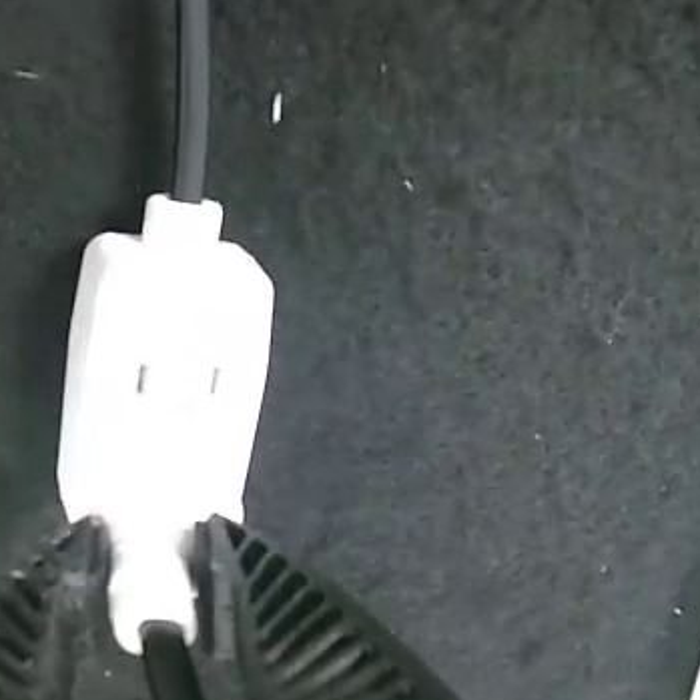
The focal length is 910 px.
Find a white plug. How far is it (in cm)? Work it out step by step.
Pixel: (171, 325)
Edges: (135, 653), (185, 204)
Size in the image = sqrt((185 - 135)**2 + (653 - 204)**2) = 452 px
Physical size ~ 6.9 cm
Distance = focal length * physical size / size in the image = 910 * 6.9 / 452 = 13.9 cm
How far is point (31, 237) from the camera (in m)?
0.144
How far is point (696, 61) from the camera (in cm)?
15.2
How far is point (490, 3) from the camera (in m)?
0.143
